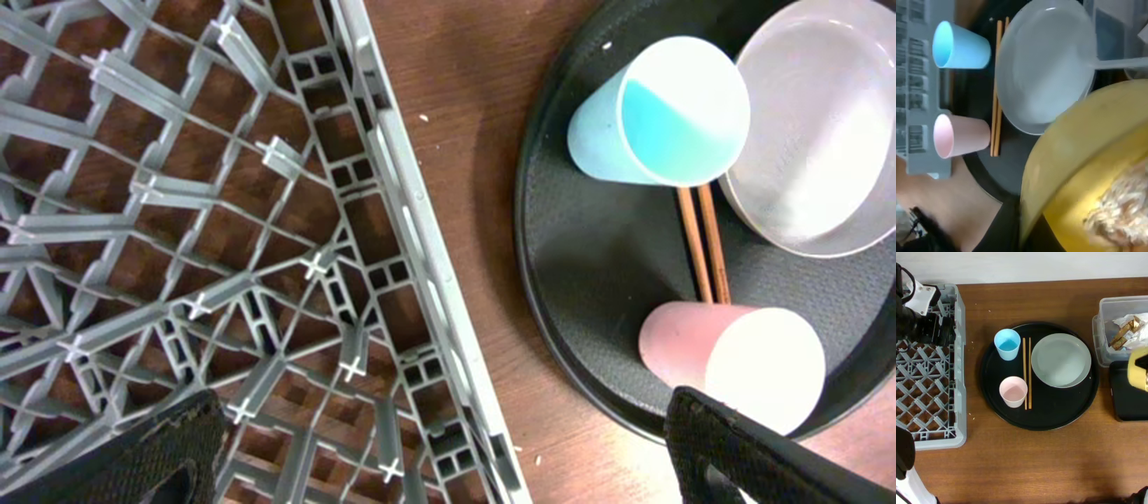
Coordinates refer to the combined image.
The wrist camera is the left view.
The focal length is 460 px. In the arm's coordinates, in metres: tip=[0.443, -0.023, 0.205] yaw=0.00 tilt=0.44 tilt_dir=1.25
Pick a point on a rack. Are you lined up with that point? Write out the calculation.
Rack: at (420, 252)
Going straight down, the gripper lands at: (400, 290)
Error right in the picture ≈ 0.006 m
Error up in the picture ≈ 0.028 m
Picture right, in the arm's axes = (cos(yaw), sin(yaw)) = (cos(0.00), sin(0.00)) = (1.000, 0.000)
Picture up, in the arm's axes = (-sin(yaw), cos(yaw)) = (0.000, 1.000)
Move = error right * picture right + error up * picture up = 0.006 * (1.000, 0.000) + 0.028 * (0.000, 1.000) = (0.006, 0.028) m
Target = tip + move = (0.443, -0.023) + (0.006, 0.028) = (0.449, 0.005) m
Distance to move = sqrt(0.006^2 + 0.028^2) = 0.029 m
Lined up (within 0.02 m)? 0.029 >= 0.02, so no
